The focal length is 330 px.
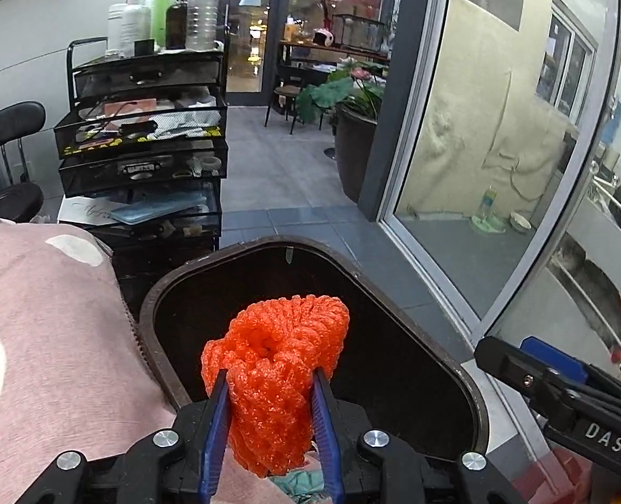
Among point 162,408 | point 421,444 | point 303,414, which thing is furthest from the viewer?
point 421,444

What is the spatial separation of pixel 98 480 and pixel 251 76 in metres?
4.448

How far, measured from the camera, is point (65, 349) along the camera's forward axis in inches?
5.86

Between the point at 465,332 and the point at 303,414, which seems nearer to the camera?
the point at 303,414

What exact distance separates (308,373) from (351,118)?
1918mm

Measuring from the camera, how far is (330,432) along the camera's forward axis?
7.7cm

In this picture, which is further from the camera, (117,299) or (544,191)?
(544,191)

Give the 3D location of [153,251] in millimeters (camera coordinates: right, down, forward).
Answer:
(-336, -8, 649)

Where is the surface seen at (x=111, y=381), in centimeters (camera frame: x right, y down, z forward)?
(-11.6, 7.4, 15.5)

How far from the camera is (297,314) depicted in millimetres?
144

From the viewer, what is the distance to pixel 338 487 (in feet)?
0.190

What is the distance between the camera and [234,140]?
2818mm

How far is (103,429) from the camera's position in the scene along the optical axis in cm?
12.2

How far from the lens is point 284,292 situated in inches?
15.04

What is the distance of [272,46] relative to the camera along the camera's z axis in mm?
3527

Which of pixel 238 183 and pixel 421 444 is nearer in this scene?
pixel 421 444

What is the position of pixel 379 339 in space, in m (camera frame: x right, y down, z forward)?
(0.070, 0.085, 0.314)

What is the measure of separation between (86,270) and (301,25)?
14.171ft

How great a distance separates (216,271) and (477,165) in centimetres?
179.3

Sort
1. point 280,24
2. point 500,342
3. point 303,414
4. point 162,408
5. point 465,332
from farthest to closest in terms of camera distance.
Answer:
point 280,24 → point 465,332 → point 162,408 → point 500,342 → point 303,414

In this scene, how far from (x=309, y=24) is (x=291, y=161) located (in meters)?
2.369

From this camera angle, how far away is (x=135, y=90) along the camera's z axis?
55.4 cm

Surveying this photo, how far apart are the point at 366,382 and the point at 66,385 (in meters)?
0.303
